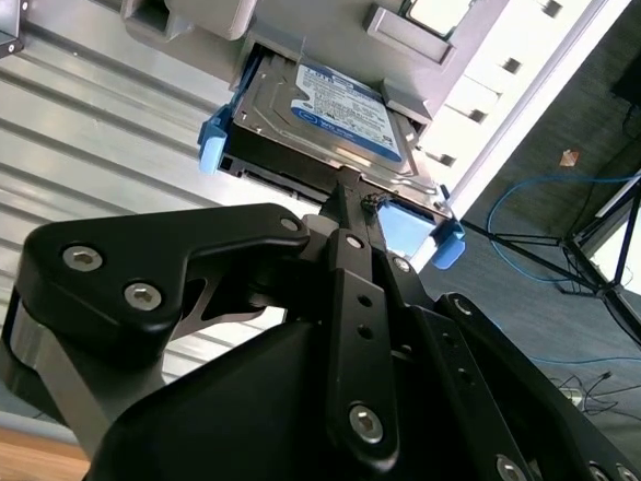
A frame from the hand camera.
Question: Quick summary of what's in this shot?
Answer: A black robotic gripper is reaching toward a hard drive with blue plastic pieces around it, near a ridged metal surface, with a dark floor and some cables off to the right.

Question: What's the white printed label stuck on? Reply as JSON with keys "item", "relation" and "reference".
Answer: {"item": "white printed label", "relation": "on", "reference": "hard drive"}

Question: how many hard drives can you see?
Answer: Just one

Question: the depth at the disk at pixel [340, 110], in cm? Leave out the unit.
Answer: 22.5

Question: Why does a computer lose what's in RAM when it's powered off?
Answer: Ordinary RAM is volatile, so it needs constant power to hold its data.

